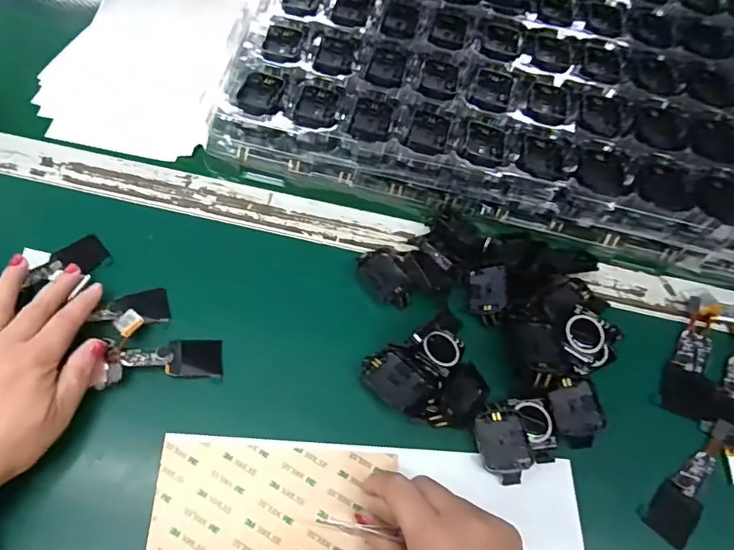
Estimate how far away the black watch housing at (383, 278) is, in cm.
38.6
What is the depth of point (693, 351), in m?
0.37
